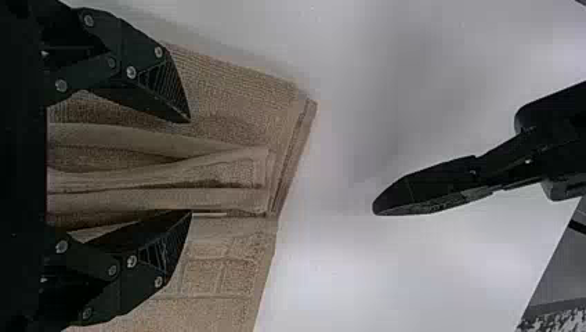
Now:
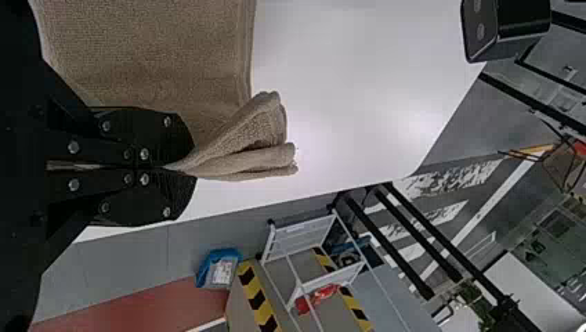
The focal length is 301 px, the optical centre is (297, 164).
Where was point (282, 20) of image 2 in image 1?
[305, 241]
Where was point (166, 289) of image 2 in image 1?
out of view
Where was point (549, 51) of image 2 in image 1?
out of view
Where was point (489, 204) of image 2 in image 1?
out of view
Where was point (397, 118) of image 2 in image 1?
[457, 312]
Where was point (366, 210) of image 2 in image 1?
out of view
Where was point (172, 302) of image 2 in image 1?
out of view
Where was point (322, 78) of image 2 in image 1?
[357, 287]
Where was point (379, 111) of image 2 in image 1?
[432, 309]
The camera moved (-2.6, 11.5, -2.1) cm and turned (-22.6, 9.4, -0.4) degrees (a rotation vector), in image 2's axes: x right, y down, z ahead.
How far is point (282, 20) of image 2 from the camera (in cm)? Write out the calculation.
Same point in image 1: (305, 241)
Lens distortion: small
Without the rotation = (305, 241) rotated by (22.6, -9.4, 0.4) degrees = (255, 120)
Parallax in y = 120 - 20 = 100 px
Pixels from centre = 120 - 164 = -44 px
Depth = (focal length × move down - pixels from centre × move ahead) / parallax = (301 × 11.5 - (-44) × (-2.1)) / 100 = (3461.5 - 92.4) / 100 = 3369.1 / 100 = 33.7 cm
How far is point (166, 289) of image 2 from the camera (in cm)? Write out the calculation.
Same point in image 1: out of view, so can't triangulate
Estimated depth ≈ 199.7 cm
